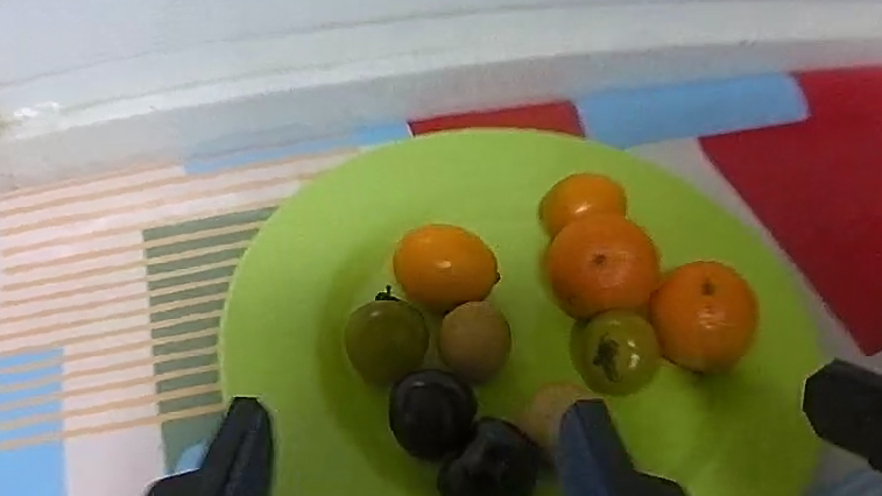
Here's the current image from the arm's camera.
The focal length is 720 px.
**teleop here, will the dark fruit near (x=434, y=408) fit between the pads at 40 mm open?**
Yes

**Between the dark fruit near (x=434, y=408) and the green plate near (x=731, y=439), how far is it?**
104 mm

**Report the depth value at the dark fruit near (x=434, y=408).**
212 mm

